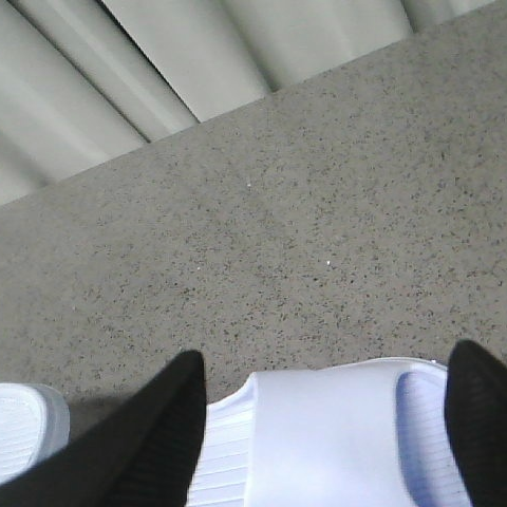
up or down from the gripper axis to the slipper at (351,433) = down
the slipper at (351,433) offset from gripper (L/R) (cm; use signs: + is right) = +1.3
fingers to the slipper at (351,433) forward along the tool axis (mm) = 115
